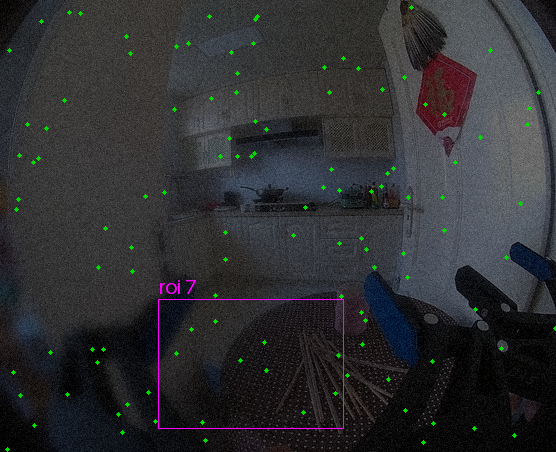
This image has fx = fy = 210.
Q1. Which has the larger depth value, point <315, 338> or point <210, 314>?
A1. point <210, 314>

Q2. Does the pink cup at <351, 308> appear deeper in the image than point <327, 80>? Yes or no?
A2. no

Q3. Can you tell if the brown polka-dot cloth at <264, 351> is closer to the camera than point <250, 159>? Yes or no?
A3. yes

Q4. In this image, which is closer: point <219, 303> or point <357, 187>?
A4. point <219, 303>

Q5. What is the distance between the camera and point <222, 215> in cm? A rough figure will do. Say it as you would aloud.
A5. two hundred nineteen centimetres

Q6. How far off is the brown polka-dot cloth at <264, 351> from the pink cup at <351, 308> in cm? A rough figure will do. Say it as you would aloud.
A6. twenty centimetres

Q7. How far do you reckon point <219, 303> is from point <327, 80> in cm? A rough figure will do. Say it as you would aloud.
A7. two hundred thirty-nine centimetres

